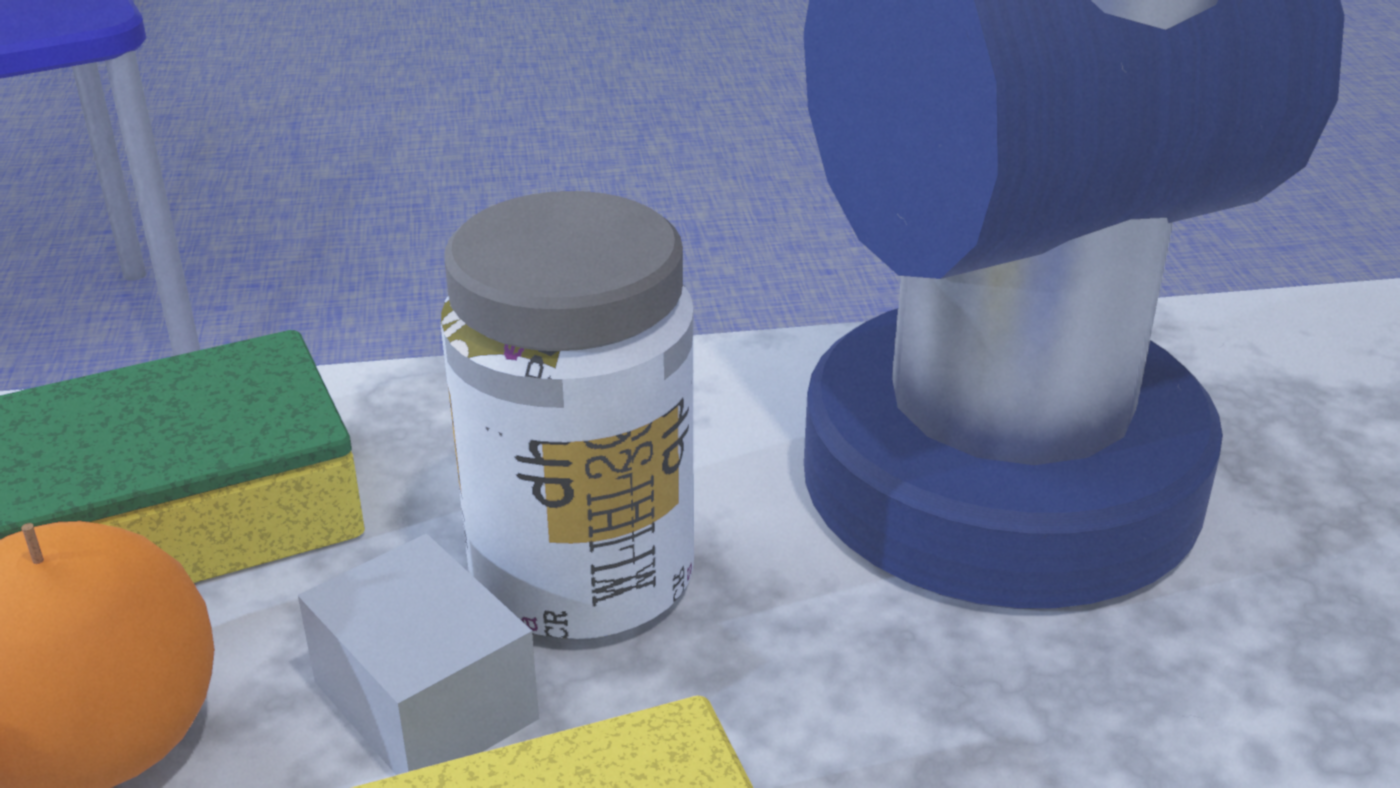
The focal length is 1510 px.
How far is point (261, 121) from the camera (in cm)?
232.4
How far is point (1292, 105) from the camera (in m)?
0.38
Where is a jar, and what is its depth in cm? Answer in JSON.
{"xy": [573, 408], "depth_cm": 36.8}
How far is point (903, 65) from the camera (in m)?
0.37
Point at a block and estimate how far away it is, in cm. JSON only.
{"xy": [420, 657], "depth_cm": 36.9}
